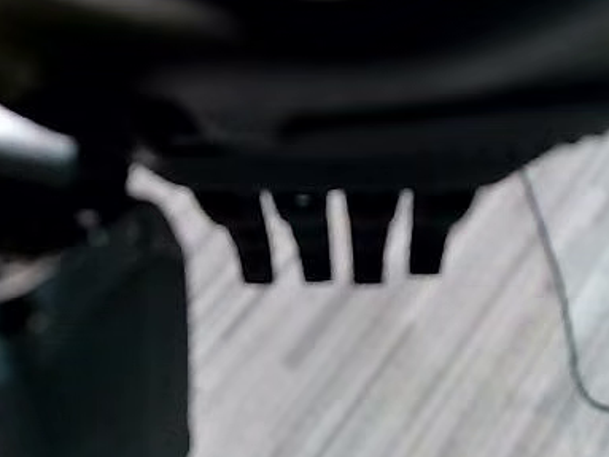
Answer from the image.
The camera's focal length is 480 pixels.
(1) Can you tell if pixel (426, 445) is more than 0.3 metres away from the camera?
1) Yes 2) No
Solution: 1) Yes
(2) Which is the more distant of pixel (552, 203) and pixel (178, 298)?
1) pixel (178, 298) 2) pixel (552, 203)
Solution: 2) pixel (552, 203)
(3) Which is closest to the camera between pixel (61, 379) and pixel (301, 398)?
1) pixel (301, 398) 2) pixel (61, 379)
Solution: 2) pixel (61, 379)
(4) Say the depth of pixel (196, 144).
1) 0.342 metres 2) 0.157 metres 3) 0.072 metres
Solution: 3) 0.072 metres
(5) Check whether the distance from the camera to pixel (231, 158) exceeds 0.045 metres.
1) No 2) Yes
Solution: 2) Yes
